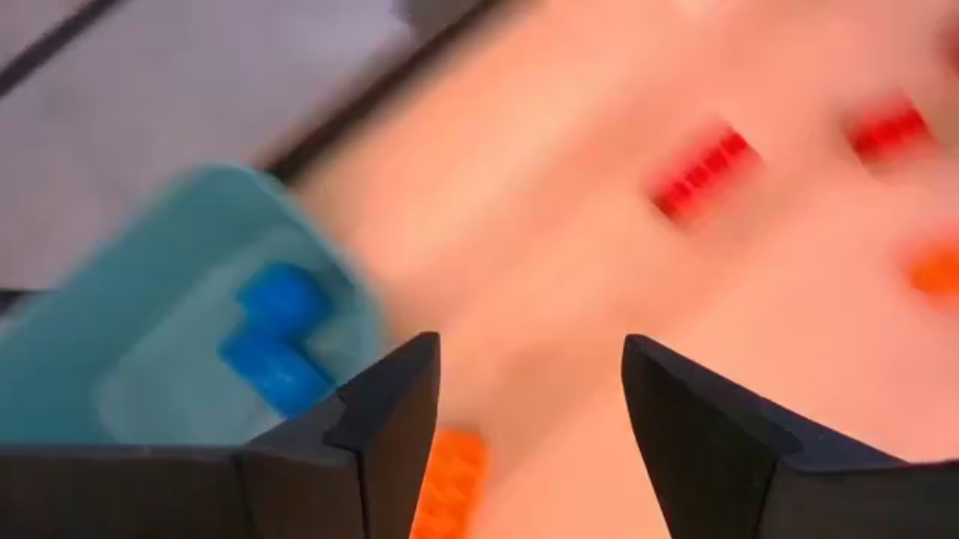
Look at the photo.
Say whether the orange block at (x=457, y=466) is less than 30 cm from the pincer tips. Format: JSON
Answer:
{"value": true}
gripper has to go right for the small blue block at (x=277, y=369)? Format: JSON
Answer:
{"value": false}
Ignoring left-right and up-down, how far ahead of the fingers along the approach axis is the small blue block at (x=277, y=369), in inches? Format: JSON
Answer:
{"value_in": 5.5}
